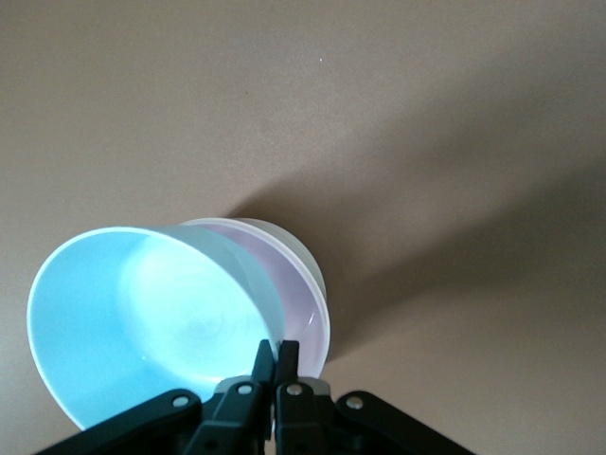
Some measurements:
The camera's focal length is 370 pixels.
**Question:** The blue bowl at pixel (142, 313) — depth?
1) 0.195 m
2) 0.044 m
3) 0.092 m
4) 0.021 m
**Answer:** 1

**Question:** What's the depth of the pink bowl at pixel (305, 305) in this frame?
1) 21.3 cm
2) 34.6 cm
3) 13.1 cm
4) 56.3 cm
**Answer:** 1

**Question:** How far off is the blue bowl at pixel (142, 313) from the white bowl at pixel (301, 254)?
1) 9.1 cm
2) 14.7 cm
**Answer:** 1

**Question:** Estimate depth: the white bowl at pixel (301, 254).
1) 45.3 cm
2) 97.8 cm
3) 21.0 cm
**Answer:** 3

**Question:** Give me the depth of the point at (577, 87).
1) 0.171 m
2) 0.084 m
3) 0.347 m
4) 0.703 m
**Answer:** 1

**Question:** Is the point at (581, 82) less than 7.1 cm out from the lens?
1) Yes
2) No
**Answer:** 2

